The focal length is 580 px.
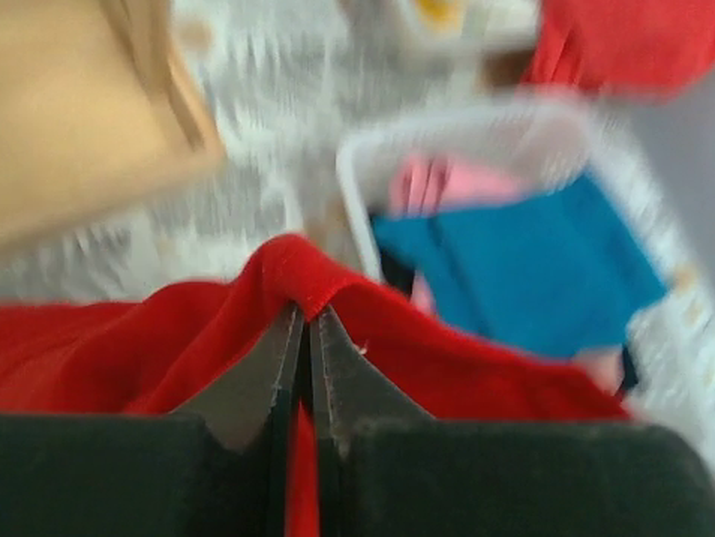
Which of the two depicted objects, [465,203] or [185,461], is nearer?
[185,461]

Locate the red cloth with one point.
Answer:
[131, 356]

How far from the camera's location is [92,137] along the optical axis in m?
0.52

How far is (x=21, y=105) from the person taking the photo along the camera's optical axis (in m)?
0.51

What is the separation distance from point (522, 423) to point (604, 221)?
1.847ft

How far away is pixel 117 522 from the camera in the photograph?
0.03 meters

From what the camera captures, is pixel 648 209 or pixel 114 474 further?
pixel 648 209

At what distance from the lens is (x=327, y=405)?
8.3 cm

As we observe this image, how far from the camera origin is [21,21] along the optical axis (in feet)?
1.71

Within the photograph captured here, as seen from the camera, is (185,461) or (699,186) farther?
(699,186)

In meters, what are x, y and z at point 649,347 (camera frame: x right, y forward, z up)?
(0.269, 0.559, -0.072)

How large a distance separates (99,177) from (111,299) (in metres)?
0.11

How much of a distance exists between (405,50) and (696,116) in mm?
380

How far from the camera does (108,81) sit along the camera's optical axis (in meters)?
0.54

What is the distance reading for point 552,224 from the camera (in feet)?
1.80

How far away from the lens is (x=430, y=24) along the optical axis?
570 mm

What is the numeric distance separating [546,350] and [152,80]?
0.41 meters

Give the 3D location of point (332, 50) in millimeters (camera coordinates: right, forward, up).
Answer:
(-28, 626, 239)
